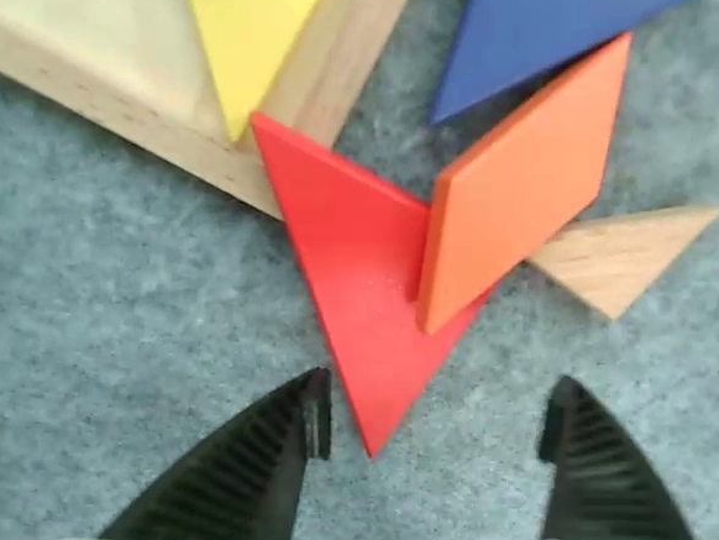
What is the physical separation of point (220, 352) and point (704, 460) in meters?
0.14

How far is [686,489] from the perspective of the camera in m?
0.16

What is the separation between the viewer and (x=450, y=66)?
0.12m

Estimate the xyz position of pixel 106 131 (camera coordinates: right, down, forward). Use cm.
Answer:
(-5.9, -3.2, 13.2)

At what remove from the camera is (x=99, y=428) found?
16.2 centimetres

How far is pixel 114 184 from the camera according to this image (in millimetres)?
137

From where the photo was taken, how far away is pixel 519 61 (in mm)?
114

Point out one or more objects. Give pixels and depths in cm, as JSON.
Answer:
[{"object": "dark blue triangle", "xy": [551, 27], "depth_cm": 11.2}, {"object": "wood-coloured triangle", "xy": [619, 258], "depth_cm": 12.9}, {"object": "red triangle", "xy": [361, 293], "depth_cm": 13.0}, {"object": "orange parallelogram", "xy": [519, 193], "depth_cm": 11.8}]

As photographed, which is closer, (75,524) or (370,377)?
(370,377)

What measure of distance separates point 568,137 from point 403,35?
0.137 ft

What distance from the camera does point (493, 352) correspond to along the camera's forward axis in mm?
147

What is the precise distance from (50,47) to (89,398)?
0.303ft

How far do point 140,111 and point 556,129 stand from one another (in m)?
0.09

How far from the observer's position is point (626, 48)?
0.11 meters

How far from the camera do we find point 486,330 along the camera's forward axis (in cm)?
14.5

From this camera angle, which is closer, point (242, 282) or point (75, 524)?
point (242, 282)

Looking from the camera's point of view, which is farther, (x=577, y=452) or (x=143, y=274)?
(x=143, y=274)

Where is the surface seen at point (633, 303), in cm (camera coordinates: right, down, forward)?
(7.0, 0.9, 14.1)
